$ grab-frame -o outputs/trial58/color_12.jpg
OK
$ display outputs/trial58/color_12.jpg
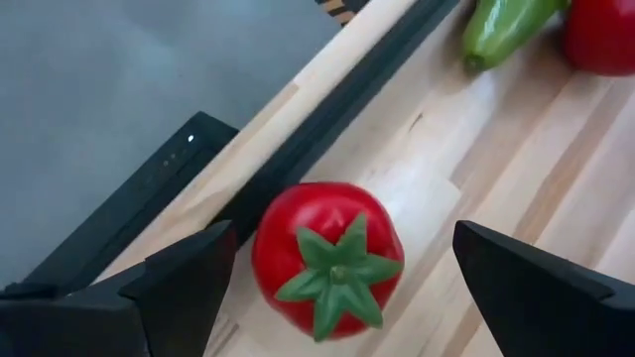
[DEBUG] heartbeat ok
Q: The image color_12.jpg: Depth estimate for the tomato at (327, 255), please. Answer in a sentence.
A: The tomato at (327, 255) sits about 4.6 in away.
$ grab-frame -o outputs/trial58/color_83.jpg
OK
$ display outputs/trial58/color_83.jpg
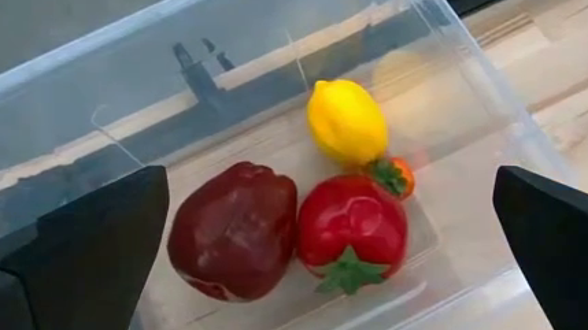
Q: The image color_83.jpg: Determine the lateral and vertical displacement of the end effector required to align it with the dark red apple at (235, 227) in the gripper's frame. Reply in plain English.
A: 1.8 in to the left and 3.8 in down to line up with the dark red apple at (235, 227).
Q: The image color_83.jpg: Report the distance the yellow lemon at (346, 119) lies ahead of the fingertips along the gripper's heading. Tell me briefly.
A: Around 7.2 in forward.
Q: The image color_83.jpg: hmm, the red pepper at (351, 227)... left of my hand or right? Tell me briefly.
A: Easy: right.
